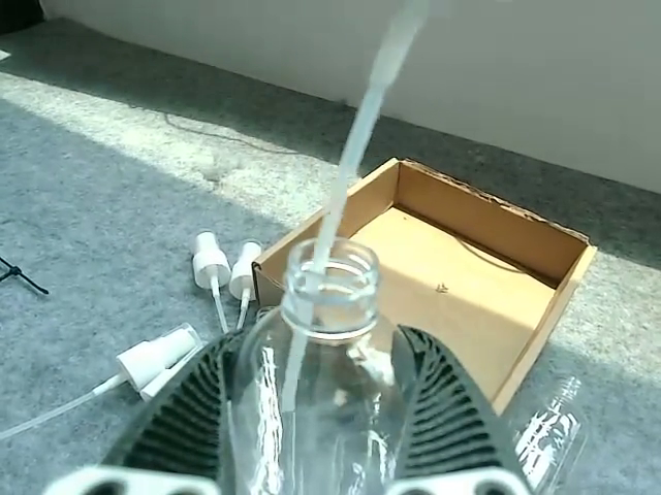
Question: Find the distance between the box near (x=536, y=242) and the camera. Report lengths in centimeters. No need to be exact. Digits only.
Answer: 32

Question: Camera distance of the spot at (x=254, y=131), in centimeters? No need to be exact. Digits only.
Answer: 46

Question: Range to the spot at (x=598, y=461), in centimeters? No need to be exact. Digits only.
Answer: 24

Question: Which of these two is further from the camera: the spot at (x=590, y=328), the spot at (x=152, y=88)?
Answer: spot at (x=152, y=88)

